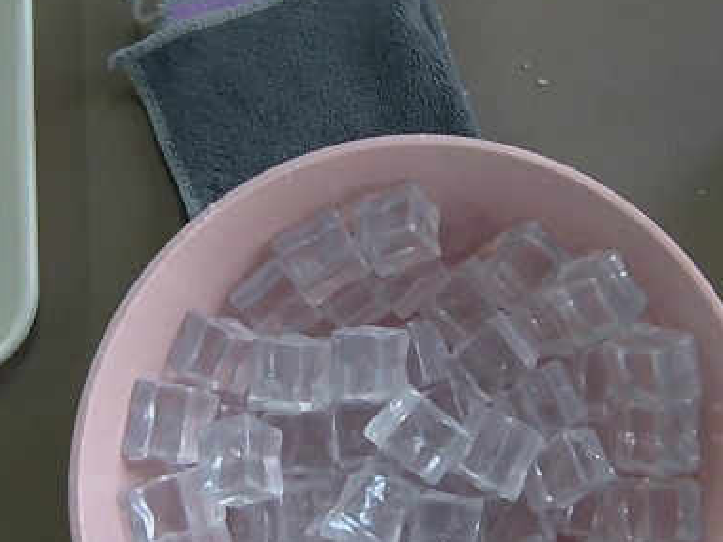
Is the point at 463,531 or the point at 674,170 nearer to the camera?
the point at 463,531

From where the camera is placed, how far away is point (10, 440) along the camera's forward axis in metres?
0.346

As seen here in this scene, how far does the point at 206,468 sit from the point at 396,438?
0.063 meters

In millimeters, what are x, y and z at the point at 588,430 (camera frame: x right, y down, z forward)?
(76, 53, 287)

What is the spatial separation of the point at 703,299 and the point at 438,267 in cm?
8.5

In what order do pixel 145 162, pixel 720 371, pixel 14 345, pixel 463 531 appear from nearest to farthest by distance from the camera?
pixel 720 371
pixel 463 531
pixel 14 345
pixel 145 162

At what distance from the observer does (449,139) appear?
0.907 feet

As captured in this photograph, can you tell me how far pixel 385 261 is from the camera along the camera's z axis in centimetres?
28.6

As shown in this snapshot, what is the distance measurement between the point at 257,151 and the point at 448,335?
0.122 m

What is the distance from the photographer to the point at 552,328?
29.0 cm

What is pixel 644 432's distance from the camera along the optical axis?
281mm

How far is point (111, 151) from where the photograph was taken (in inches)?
14.76

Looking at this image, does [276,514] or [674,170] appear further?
[674,170]

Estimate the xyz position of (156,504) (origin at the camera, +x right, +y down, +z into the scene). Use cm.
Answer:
(-6.3, 7.2, 27.0)

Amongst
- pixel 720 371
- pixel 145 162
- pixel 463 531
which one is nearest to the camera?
pixel 720 371

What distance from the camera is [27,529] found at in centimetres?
33.8

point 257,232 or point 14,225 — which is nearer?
point 257,232

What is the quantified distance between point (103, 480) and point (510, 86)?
231 mm

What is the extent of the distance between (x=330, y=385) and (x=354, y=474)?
3.2 centimetres

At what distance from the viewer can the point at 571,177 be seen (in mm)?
271

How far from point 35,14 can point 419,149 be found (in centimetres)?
20.8

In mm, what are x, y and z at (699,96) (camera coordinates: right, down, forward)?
(144, -75, 374)

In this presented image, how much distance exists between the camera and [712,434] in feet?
0.877
